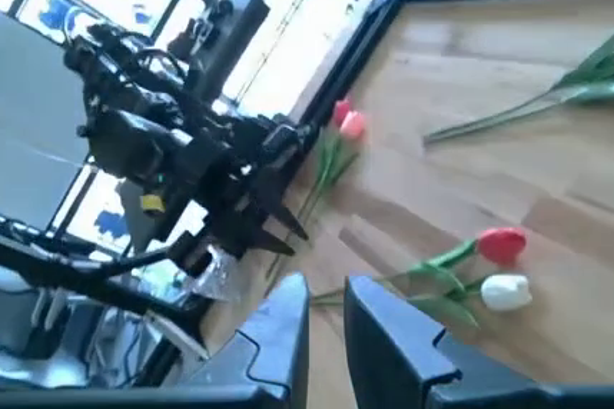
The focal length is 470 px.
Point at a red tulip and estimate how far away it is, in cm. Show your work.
Location: (501, 242)
Edges: (501, 228), (501, 265)
Span in pixels = 265 - 228 = 37 px
True span ~ 3.8 cm
Distance from the camera = focal length * true span / span in pixels = 470 * 3.8 / 37 = 48.3 cm
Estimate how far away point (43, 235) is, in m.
3.047
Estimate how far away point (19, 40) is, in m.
2.863
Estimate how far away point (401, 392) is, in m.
0.069
